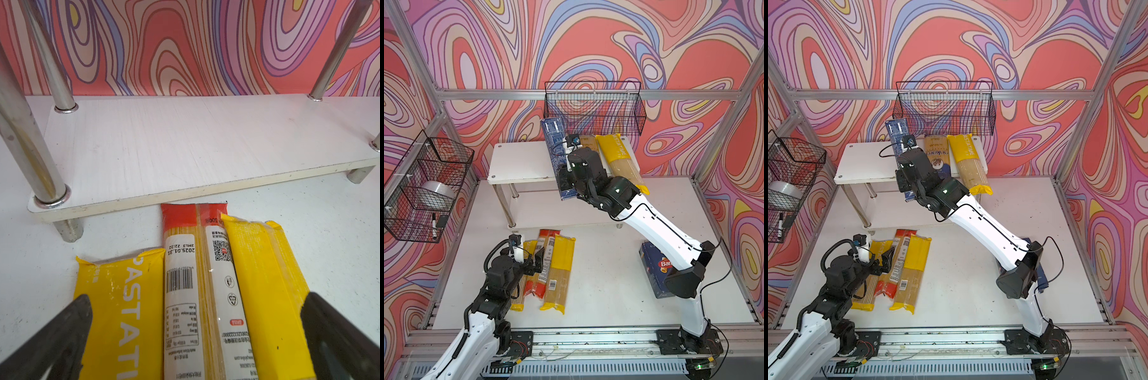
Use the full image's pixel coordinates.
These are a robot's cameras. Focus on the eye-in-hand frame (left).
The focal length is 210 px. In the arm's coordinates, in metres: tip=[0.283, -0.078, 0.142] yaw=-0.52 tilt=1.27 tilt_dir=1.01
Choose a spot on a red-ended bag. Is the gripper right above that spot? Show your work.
Red-ended bag: at (195, 279)
Going straight down, the gripper lands at: (177, 358)
Error right in the image: about 0.015 m
Error up in the image: about 0.058 m
Image right, in the arm's axes = (cos(yaw), sin(yaw)) = (cos(-0.52), sin(-0.52)) = (0.868, -0.497)
Image up, in the arm's axes = (-sin(yaw), cos(yaw)) = (0.497, 0.868)
Move = error right * image right + error up * image up = 0.015 * (0.868, -0.497) + 0.058 * (0.497, 0.868) = (0.042, 0.043) m
Target = tip + move = (0.283, -0.078) + (0.042, 0.043) = (0.325, -0.035) m
Length of the move = sqrt(0.042^2 + 0.043^2) = 0.060 m
Lined up (within 0.02 m)? 0.060 >= 0.02, so no
